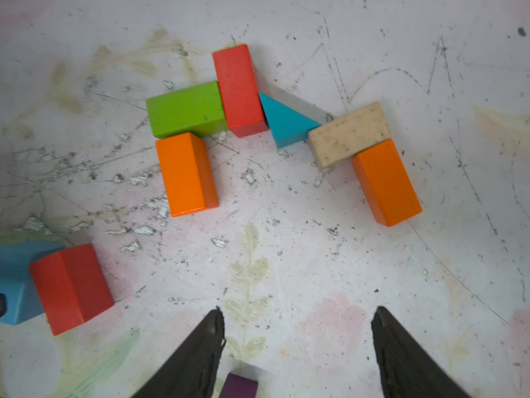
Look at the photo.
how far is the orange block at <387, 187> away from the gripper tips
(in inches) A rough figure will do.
5 in.

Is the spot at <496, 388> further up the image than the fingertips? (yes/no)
No.

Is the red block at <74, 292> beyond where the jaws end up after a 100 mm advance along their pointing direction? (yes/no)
No.

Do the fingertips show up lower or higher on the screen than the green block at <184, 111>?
Lower.

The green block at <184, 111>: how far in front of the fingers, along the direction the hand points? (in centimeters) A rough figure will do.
13 cm.

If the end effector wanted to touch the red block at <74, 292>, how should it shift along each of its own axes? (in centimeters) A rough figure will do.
Left: 18 cm, down: 6 cm and forward: 7 cm.

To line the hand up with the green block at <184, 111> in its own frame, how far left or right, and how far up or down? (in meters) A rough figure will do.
Left: 0.09 m and up: 0.06 m.

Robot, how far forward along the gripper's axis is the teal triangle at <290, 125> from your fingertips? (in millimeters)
119 mm.

